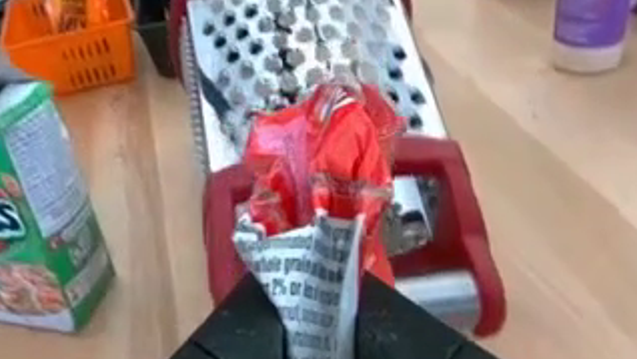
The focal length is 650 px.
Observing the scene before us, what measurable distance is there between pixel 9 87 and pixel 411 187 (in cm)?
18.2

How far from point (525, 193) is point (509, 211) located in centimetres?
2.1

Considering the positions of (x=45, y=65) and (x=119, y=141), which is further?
(x=45, y=65)

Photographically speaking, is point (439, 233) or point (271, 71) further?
point (271, 71)

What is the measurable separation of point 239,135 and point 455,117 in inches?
8.45

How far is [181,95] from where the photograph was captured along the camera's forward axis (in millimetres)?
531

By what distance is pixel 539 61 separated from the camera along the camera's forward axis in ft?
1.715

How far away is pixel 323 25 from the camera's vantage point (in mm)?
343

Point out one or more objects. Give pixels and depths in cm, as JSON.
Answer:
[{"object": "red packet", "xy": [319, 203], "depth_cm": 9.5}]

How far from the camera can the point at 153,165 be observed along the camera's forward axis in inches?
17.52

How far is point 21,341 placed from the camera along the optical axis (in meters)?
0.312

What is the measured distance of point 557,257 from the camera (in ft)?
1.112

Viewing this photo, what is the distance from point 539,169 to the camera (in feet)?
1.326

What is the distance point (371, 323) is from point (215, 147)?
228 mm

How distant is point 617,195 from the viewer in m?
0.378

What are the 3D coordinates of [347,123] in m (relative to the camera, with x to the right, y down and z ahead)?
(0.004, -0.009, 0.104)

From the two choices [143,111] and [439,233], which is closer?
[439,233]

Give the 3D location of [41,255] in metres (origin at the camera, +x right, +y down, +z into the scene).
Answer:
(-0.128, 0.035, 0.284)
